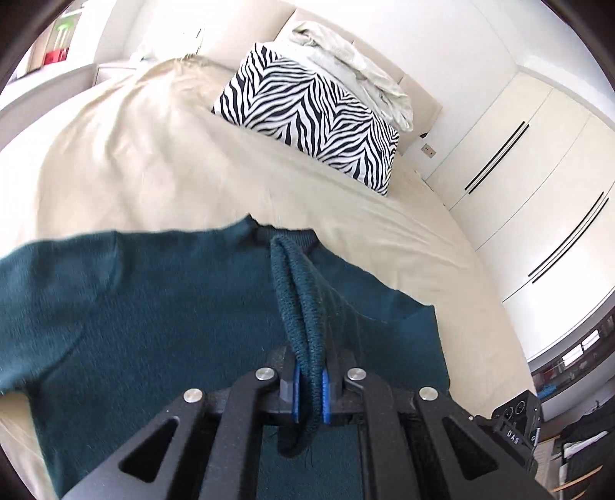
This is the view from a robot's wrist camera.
<question>Let me know the depth of pixel (444,247).
A: 278 millimetres
B: 176 millimetres
C: 690 millimetres
D: 438 millimetres</question>
<answer>C</answer>
<question>camera to pixel (140,319) distance pls
A: 82 millimetres
B: 148 millimetres</question>
<answer>B</answer>
<question>In this image, is pixel (413,363) over 400 millimetres away from the camera?
A: Yes
B: No</question>
<answer>B</answer>
<question>Which is further into the scene, pixel (479,398) or pixel (448,107)?
A: pixel (479,398)
B: pixel (448,107)</question>
<answer>B</answer>
<question>Distance of pixel (448,107) relative to pixel (298,293)?
A: 4476 millimetres
B: 1274 millimetres
C: 2388 millimetres
D: 679 millimetres</question>
<answer>C</answer>
<question>depth of pixel (114,305)
A: 139 millimetres
B: 240 millimetres</question>
<answer>A</answer>
